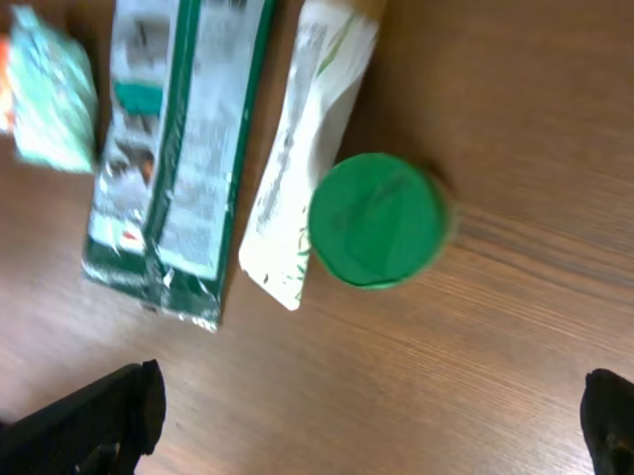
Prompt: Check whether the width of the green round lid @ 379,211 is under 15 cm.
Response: yes

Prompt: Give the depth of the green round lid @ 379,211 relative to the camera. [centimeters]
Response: Close to 20.5 cm.

